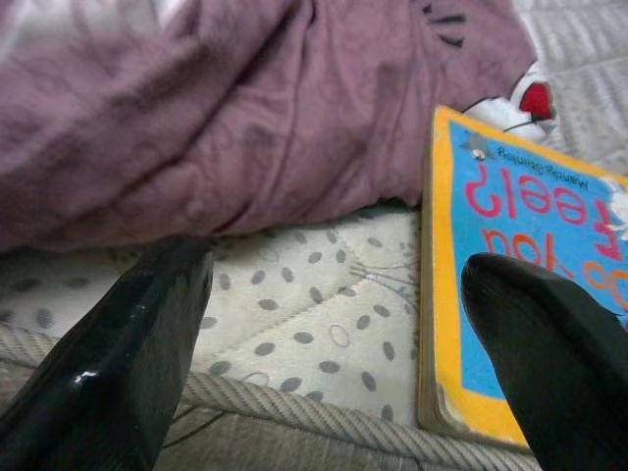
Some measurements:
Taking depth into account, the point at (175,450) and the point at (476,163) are 21 centimetres apart.
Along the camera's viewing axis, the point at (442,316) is 17 centimetres out.
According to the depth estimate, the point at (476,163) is 23 centimetres from the camera.
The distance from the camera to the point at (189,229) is 14 centimetres.
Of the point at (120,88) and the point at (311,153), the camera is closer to the point at (120,88).
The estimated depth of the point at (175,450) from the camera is 14 centimetres.
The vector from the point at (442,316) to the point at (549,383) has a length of 11 centimetres.
